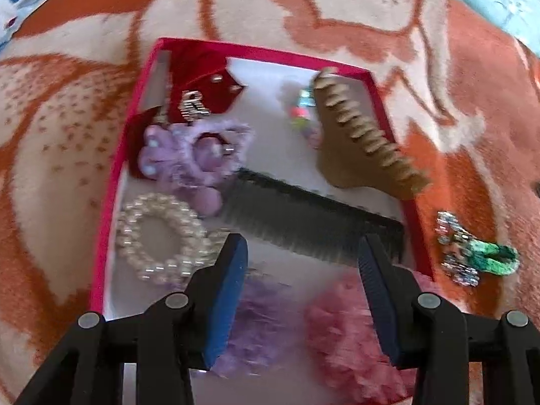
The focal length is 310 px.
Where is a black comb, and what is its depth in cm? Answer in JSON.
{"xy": [301, 221], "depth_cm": 20.8}
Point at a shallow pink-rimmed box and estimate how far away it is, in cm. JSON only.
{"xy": [237, 404], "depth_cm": 13.1}
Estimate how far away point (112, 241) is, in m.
0.152
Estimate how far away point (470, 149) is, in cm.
34.9
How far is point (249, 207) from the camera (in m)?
0.195
